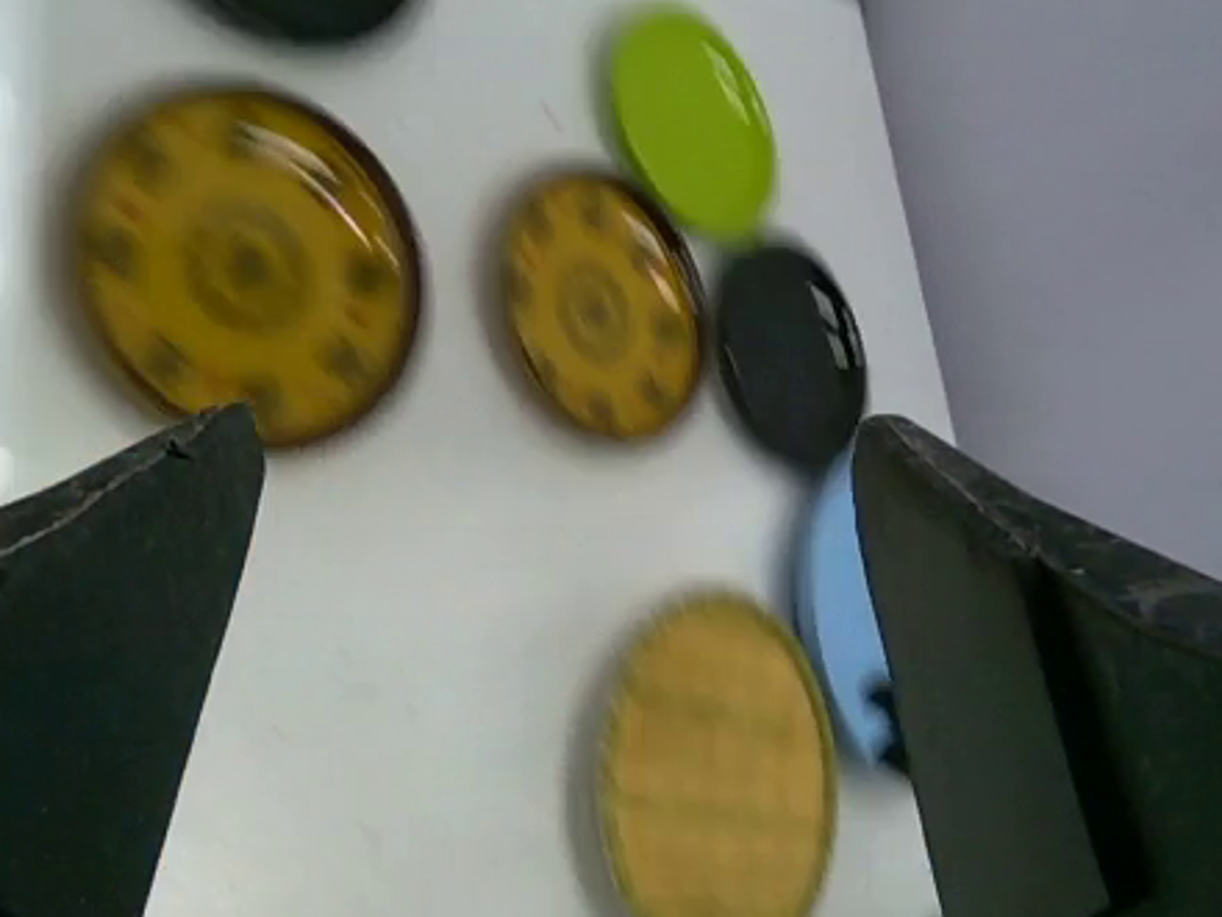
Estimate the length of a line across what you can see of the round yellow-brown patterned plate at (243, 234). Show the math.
True span ≈ 14.6 cm
Opposite edges: (75, 203), (418, 317)
Span in the image = √((418 - 75)² + (317 - 203)²) = 361 px
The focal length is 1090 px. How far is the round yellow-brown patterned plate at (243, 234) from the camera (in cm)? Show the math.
Depth = focal length × true span / span in the image = 1090 × 14.6 / 361 = 44.1 cm
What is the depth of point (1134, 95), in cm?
80.4
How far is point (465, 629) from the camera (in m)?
0.47
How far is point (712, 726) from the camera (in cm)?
54.7
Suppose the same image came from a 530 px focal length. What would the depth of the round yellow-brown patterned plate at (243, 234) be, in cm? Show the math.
Depth = focal length × true span / span in the image = 530 × 14.6 / 361 = 21.4 cm
